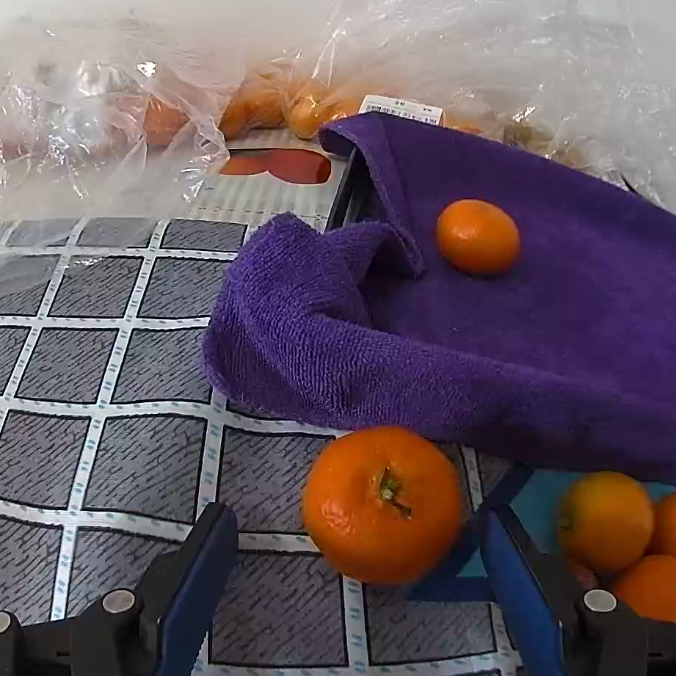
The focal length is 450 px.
Q: Would you say the large stemmed orange is wider than 7.1 cm?
A: No
Q: How far off is the large stemmed orange from whoever took this picture? Measure in cm.
A: 10.0
Q: Give me the depth of the purple towel. Measure in cm.
A: 18.6
